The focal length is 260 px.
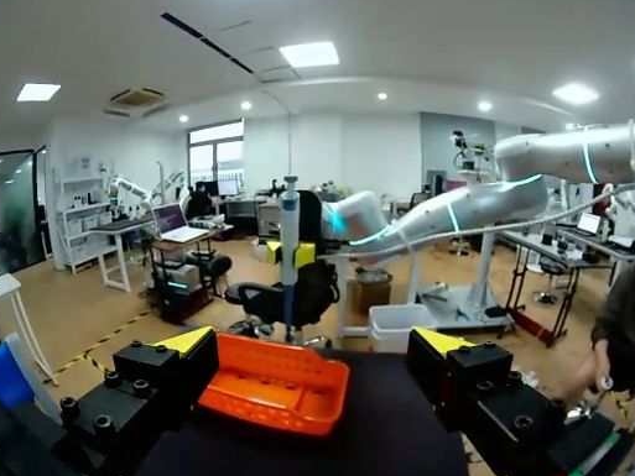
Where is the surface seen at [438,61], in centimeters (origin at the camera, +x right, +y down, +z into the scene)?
(146.9, -211.1, 237.3)

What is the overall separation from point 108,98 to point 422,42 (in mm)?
4127

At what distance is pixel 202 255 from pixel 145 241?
925mm

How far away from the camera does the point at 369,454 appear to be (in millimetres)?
306

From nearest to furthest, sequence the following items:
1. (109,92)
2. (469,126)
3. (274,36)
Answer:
(274,36) < (109,92) < (469,126)

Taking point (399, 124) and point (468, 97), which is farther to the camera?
point (399, 124)

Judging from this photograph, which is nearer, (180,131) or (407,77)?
(407,77)

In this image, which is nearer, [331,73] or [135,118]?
[331,73]

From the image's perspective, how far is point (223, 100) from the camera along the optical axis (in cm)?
369.1

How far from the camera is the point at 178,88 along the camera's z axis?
297.5 centimetres

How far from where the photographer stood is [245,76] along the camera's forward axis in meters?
3.00

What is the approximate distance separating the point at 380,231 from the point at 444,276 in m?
2.88

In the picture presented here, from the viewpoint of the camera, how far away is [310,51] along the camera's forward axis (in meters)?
2.31

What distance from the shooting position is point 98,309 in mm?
1940

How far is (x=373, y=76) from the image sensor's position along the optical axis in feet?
10.01

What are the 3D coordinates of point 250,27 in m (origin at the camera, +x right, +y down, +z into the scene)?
(-0.603, -1.939, 1.784)

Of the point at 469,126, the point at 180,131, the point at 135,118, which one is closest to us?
the point at 135,118

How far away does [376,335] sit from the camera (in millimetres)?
1496

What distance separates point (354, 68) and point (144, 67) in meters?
2.64

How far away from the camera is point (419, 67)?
8.721 ft

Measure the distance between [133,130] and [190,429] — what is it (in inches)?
223.36

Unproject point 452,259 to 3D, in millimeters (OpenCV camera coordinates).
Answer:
(2065, 326, 3646)

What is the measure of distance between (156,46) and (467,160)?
3.05 m
